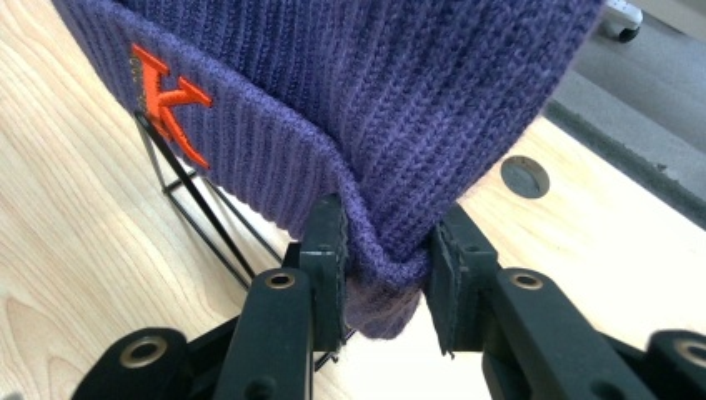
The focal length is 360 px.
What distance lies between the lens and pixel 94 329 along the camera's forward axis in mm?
248

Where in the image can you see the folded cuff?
(375, 82)

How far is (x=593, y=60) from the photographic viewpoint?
4.324 ft

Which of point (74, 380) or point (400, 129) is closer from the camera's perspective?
point (400, 129)

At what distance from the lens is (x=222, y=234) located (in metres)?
0.282

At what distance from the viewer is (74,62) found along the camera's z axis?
359 mm

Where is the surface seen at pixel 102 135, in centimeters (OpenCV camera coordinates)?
(-22.3, -5.8, 32.2)

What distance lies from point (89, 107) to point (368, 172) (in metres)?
0.367

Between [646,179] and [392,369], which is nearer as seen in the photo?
[392,369]

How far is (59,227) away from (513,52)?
1.111 ft

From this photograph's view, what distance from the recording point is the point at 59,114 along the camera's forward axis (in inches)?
12.92

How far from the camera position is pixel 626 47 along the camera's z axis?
137.3cm

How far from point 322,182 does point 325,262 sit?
31mm

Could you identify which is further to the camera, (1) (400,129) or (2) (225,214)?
(2) (225,214)

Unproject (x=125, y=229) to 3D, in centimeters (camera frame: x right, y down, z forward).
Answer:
(-17.8, 2.2, 28.3)

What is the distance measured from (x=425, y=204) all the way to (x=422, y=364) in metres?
0.220

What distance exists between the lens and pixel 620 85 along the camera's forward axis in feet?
4.151

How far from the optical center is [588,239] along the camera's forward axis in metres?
0.319
